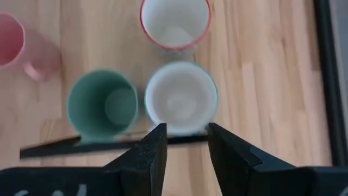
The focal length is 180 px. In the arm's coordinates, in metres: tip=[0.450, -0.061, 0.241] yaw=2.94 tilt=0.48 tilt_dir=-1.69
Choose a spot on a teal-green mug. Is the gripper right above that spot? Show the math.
Teal-green mug: pixel (102, 103)
Spot straight below the gripper: (184, 125)
Gap right in the image ≈ -0.134 m
Gap up in the image ≈ 0.032 m
Image right, in the arm's axes = (cos(yaw), sin(yaw)) = (cos(2.94), sin(2.94)) = (-0.980, 0.200)
Image up, in the arm's axes = (-sin(yaw), cos(yaw)) = (-0.200, -0.980)
Move = gap right · image right + gap up · image up = -0.134 · (-0.980, 0.200) + 0.032 · (-0.200, -0.980) = (0.125, -0.058) m
Target = tip + move = (0.450, -0.061) + (0.125, -0.058) = (0.575, -0.119) m
Length of the move = √(0.125² + (-0.058)²) = 0.138 m
Lined up (within 0.02 m)? 0.138 ≥ 0.02, so no
